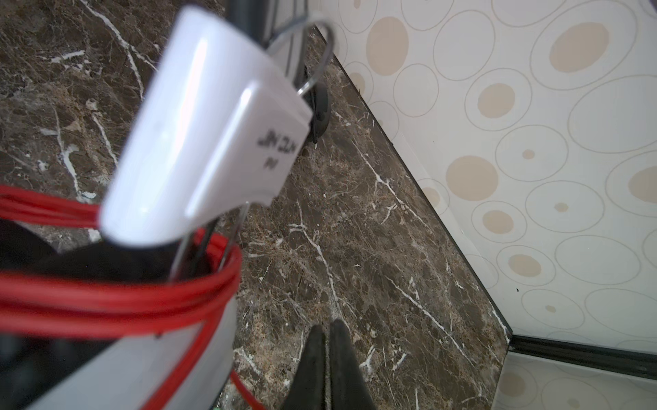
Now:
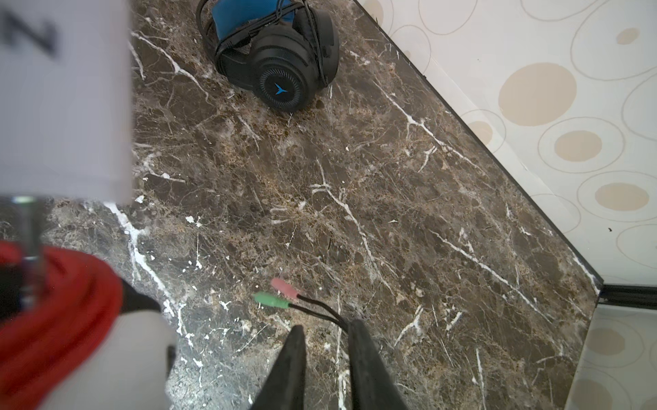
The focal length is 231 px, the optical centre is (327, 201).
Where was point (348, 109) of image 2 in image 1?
[329, 161]
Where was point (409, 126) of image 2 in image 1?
[377, 184]
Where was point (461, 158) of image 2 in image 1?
[415, 216]
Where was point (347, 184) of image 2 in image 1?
[321, 227]
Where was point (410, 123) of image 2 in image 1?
[377, 181]
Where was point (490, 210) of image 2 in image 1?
[434, 264]
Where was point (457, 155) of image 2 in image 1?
[412, 214]
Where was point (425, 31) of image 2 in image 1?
[396, 109]
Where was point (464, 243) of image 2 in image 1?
[412, 290]
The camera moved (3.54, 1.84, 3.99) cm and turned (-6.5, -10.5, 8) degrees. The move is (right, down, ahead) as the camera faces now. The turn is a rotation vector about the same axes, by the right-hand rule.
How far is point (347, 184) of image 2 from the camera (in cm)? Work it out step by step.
In image 1: (321, 227)
Lens distortion: small
Without the rotation = (321, 227) rotated by (6.5, 10.5, -8) degrees = (365, 198)
Disparity in x = 365 - 347 = 18 px
Pixels from centre = 365 - 327 = 38 px
Depth = (focal length * move right - pixels from centre * move ahead) / disparity = (231 * 3.54 - 38 * 3.99) / 18 = (817.74 - 151.62) / 18 = 666.12 / 18 = 37.0 cm
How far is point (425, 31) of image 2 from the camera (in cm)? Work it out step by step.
In image 1: (396, 109)
Lens distortion: small, but non-square pixels can throw off triangulation
Depth: about 45.9 cm
